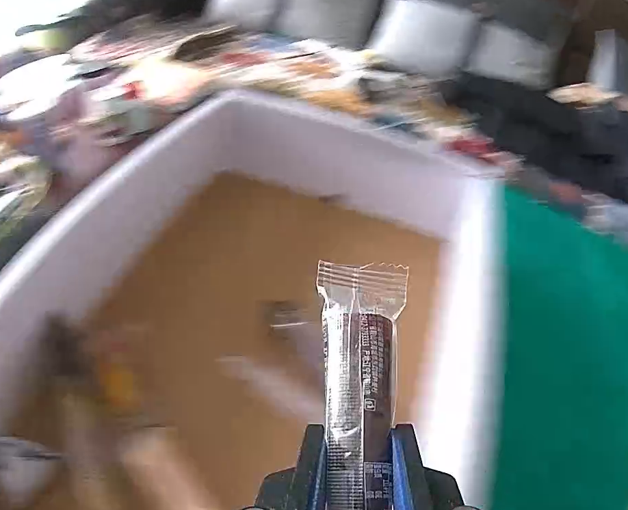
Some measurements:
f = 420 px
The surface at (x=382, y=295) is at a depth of 130 mm.
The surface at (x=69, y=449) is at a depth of 242 mm.
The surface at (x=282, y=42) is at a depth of 1186 mm.
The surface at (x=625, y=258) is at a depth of 558 mm.
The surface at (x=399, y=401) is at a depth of 321 mm.
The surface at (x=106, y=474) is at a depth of 233 mm.
